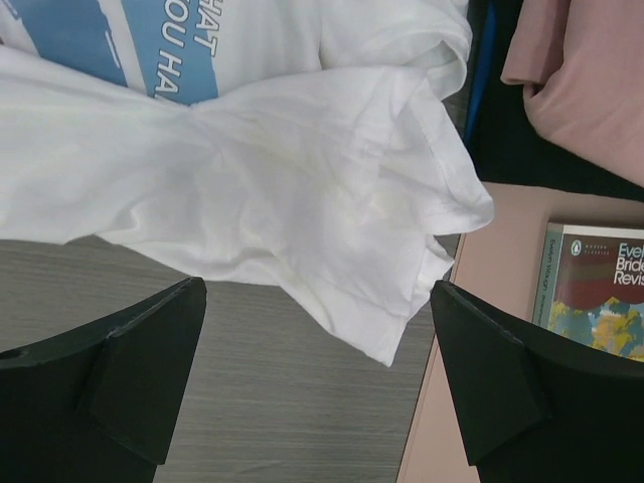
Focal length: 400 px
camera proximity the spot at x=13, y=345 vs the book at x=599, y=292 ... The spot at x=13, y=345.
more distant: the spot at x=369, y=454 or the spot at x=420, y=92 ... The spot at x=369, y=454.
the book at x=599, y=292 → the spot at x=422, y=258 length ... 139 millimetres.
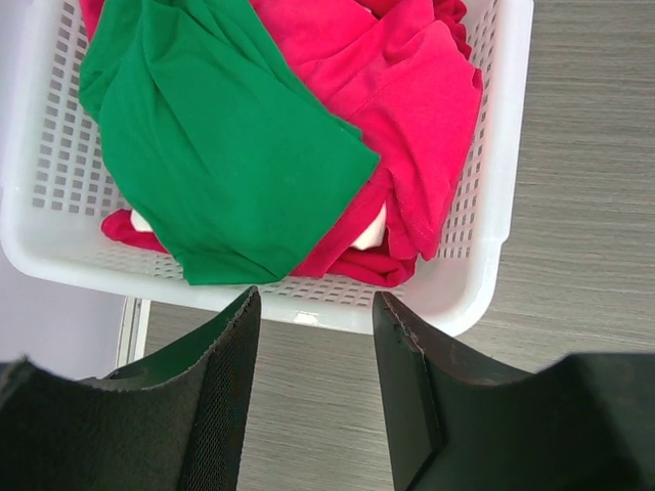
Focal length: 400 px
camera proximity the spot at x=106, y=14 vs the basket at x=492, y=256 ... The basket at x=492, y=256.
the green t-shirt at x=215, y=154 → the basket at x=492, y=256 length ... 182 millimetres.
